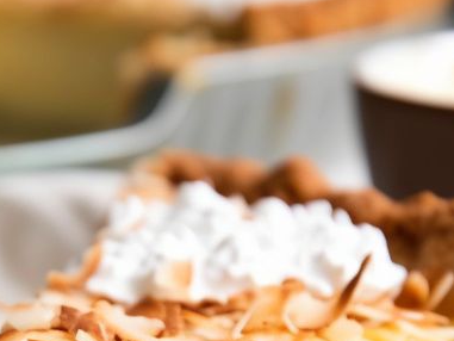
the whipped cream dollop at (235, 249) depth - 401 mm
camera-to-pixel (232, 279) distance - 397 mm
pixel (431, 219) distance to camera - 425 mm
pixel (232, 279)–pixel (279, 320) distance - 14 mm
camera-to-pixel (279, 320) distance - 387 mm
